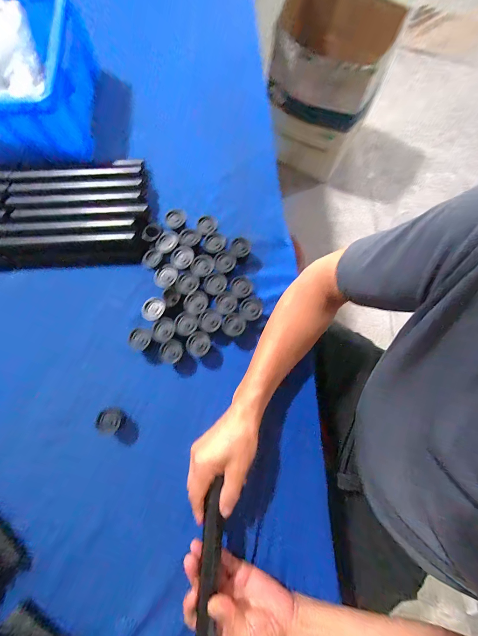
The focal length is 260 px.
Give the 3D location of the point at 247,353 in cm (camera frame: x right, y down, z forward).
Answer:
(1.4, 5.8, 42.5)

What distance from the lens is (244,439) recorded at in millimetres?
331

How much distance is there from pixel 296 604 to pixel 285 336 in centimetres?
33.7

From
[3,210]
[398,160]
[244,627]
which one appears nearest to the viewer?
[244,627]

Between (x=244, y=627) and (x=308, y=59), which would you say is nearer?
(x=244, y=627)

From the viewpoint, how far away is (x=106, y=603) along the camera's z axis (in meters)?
0.344

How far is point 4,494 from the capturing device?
0.380 m

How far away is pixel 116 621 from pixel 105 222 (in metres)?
0.573

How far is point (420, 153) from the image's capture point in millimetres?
1406

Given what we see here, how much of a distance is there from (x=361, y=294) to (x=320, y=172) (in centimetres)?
123.6

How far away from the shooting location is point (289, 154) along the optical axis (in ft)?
3.793

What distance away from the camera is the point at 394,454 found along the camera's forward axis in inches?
13.43

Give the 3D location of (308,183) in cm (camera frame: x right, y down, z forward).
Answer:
(36.1, -69.8, 137.8)

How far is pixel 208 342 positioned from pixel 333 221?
43.23 inches

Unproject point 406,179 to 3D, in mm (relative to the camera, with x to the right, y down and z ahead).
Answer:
(929, -764, 1486)

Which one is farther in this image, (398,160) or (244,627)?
(398,160)

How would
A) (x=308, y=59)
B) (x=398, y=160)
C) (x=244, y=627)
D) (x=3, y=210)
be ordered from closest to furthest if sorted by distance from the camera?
(x=244, y=627) → (x=3, y=210) → (x=308, y=59) → (x=398, y=160)

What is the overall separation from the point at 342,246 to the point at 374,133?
0.500m

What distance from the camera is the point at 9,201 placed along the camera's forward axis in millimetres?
425

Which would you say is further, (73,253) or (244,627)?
(73,253)

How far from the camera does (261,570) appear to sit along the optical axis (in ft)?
1.147

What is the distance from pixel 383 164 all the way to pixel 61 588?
1.833 meters

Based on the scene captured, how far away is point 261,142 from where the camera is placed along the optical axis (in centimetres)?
114.9
